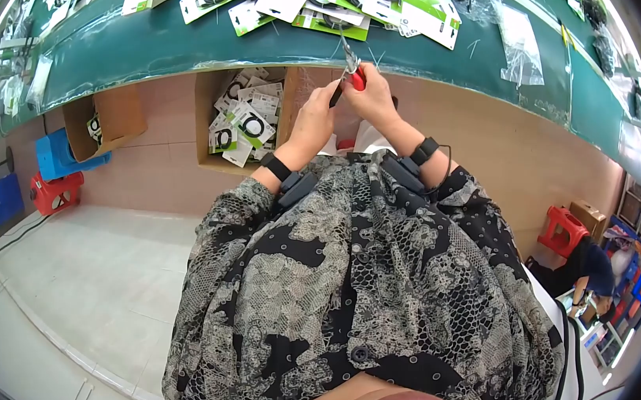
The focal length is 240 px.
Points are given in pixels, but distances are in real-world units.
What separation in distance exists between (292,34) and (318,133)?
32.6cm

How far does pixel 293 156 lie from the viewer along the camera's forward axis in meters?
0.368

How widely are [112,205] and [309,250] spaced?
214.1cm

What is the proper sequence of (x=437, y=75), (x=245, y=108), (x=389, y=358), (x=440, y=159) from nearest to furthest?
(x=389, y=358), (x=440, y=159), (x=437, y=75), (x=245, y=108)

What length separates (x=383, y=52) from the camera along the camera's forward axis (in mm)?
496

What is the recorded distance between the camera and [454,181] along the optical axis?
12.64 inches

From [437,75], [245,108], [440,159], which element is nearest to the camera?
[440,159]

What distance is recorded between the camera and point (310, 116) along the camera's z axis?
36.3cm

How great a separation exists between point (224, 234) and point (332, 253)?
0.202 meters

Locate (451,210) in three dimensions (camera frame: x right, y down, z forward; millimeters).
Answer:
(196, 17, 325)

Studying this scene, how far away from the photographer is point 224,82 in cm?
92.7

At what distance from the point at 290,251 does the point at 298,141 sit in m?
0.207

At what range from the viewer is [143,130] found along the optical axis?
1.201 meters

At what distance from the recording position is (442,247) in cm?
20.0

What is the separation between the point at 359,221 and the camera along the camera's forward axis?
0.257 m

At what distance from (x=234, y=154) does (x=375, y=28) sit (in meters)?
0.688

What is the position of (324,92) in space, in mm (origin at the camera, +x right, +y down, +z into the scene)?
(7, -182, 380)

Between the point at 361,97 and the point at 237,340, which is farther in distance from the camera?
the point at 361,97

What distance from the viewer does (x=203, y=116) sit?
0.835 metres

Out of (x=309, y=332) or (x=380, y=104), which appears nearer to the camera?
(x=309, y=332)

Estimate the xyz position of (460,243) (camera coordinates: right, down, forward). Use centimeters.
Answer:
(13.5, 4.2, 20.3)

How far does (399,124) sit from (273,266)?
0.278 m

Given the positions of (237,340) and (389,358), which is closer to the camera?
(389,358)
